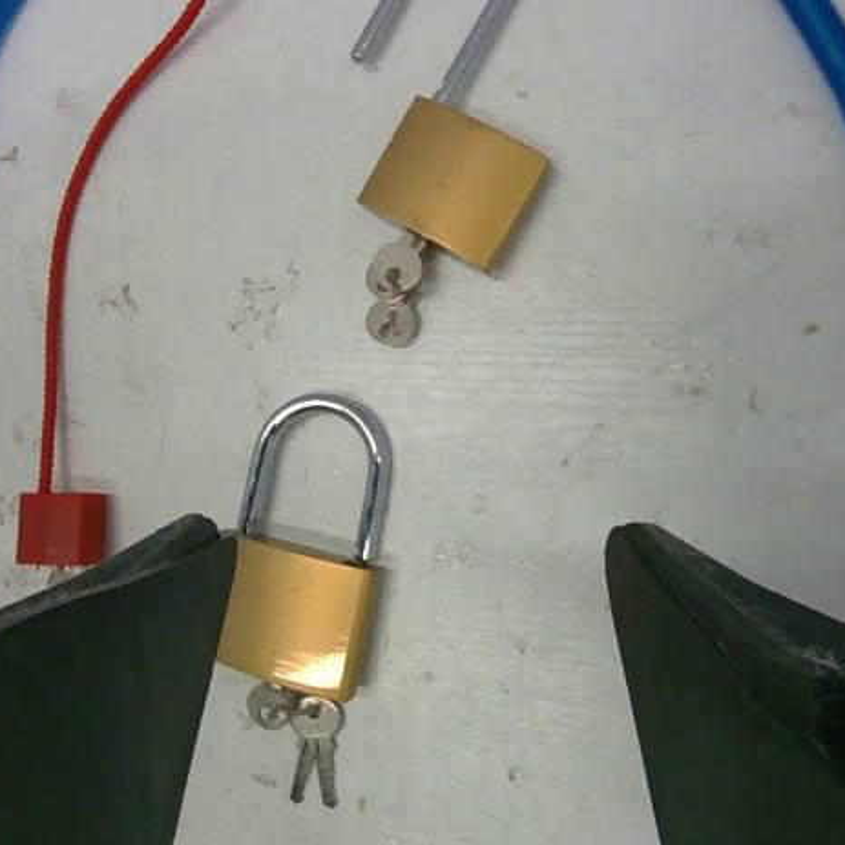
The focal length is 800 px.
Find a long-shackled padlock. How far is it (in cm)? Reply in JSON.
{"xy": [298, 610], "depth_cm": 29.6}
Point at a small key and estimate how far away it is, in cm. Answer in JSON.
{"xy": [314, 716], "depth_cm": 31.1}
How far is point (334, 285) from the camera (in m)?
0.312
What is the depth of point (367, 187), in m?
0.291
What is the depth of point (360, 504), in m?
0.307
